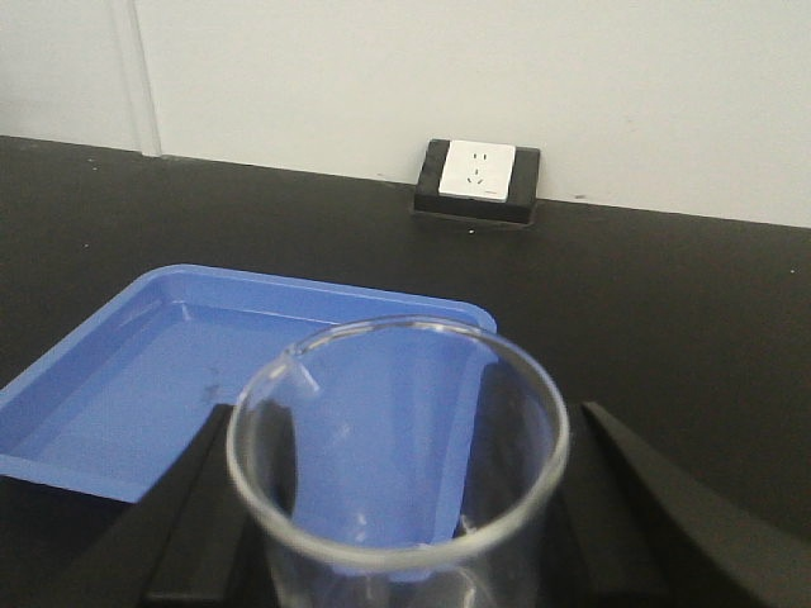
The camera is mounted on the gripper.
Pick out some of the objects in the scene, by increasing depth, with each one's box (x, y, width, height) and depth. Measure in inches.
1. blue plastic tray: [0, 265, 495, 237]; 18.3 in
2. black and white power socket: [413, 139, 127, 85]; 31.0 in

